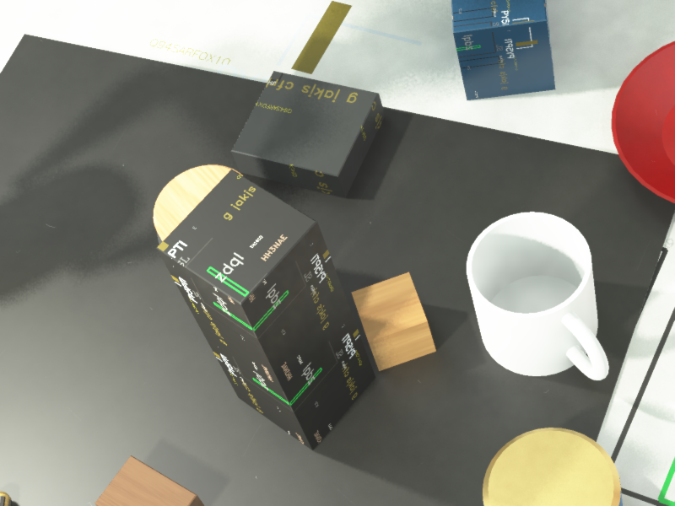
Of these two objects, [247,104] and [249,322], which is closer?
[249,322]

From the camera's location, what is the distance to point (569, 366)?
1.01 meters

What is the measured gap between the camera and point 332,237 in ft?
3.64

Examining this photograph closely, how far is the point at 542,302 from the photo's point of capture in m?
1.04

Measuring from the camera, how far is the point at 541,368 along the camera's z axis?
100.7cm

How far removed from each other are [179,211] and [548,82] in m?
0.32

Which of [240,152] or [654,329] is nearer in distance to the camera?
[654,329]

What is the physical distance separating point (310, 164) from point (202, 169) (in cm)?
12.6

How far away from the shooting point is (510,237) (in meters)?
1.01

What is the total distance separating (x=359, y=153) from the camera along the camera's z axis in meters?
1.13

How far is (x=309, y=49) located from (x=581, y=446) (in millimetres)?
429

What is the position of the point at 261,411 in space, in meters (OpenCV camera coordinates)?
(-0.052, 0.109, 1.034)

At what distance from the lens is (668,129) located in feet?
3.60

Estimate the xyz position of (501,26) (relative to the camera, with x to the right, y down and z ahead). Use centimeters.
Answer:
(11.7, -16.2, 108.3)

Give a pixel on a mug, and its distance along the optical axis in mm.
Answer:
(536, 282), 1050 mm

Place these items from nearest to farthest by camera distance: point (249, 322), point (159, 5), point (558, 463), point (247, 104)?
point (249, 322) < point (558, 463) < point (247, 104) < point (159, 5)

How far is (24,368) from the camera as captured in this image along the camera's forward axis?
43.32 inches

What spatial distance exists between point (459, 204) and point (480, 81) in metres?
0.10
